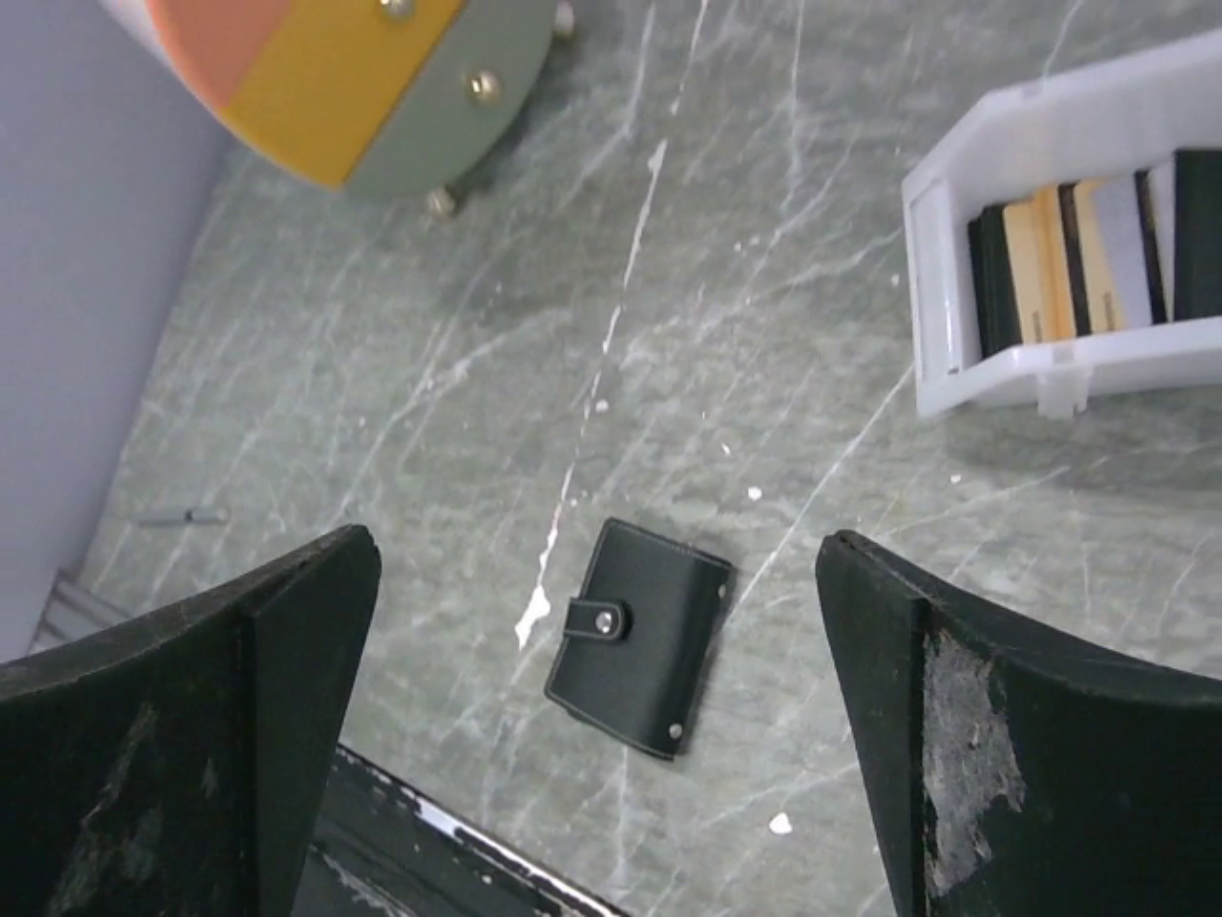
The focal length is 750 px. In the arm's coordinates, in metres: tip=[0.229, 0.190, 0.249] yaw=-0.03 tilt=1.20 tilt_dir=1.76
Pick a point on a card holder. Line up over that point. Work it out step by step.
Card holder: at (655, 593)
Going straight down, the gripper lands at: (871, 606)
Error right in the picture ≈ -0.103 m
Error up in the picture ≈ 0.008 m
Picture right, in the arm's axes = (cos(yaw), sin(yaw)) = (cos(-0.03), sin(-0.03)) = (1.000, -0.030)
Picture up, in the arm's axes = (-sin(yaw), cos(yaw)) = (0.030, 1.000)
Move = error right × picture right + error up × picture up = -0.103 × (1.000, -0.030) + 0.008 × (0.030, 1.000) = (-0.103, 0.011) m
New position = tip + move = (0.229, 0.190) + (-0.103, 0.011) = (0.126, 0.201) m
Distance to move = √((-0.103)² + 0.011²) = 0.104 m
Lined up before moving (within 0.02 m)? 0.104 ≥ 0.02, so no
